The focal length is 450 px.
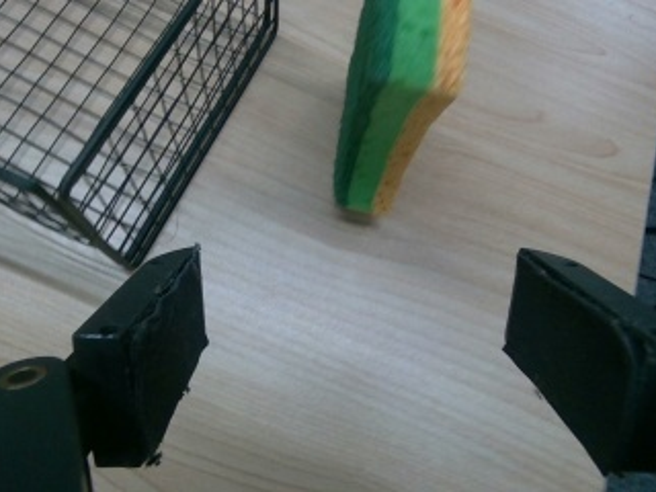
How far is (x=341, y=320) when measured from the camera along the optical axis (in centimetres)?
18.8

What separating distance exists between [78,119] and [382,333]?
167 millimetres

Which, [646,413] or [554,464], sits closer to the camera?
[646,413]

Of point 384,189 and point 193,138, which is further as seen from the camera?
point 193,138

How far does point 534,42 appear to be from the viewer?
25.5 centimetres

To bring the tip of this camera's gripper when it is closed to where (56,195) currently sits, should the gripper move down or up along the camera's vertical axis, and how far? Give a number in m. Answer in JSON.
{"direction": "up", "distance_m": 0.020}

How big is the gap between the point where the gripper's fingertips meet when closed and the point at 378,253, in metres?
0.089

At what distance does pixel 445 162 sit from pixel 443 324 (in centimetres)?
8.0

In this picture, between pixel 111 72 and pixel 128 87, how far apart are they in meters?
0.099

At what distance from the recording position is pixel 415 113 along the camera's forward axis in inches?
5.09

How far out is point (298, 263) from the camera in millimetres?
193

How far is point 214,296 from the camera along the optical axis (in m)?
0.184

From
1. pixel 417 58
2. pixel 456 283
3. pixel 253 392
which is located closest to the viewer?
pixel 417 58

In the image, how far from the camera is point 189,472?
0.162m

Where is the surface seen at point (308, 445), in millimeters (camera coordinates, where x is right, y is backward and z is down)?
(-8, -171, 77)

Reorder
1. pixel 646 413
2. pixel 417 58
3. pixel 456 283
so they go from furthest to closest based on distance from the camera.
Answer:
pixel 456 283 → pixel 417 58 → pixel 646 413

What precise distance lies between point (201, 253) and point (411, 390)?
104 millimetres

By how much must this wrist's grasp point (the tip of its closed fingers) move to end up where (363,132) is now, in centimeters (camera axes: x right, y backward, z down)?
(0.5, -3.1, -4.3)

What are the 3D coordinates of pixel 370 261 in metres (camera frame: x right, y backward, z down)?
(0.018, -0.198, 0.007)

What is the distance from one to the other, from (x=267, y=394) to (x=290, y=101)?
5.42 inches

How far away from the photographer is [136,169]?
19.6 cm

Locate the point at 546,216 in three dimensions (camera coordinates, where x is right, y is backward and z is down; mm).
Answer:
(106, -218, -14)

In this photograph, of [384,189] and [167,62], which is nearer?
[384,189]

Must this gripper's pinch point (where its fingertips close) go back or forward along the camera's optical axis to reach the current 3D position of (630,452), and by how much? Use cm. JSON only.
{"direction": "back", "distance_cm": 4.6}

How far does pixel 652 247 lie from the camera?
91.6cm

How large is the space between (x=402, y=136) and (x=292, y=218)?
0.074 metres

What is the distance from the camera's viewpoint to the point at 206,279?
0.186 m
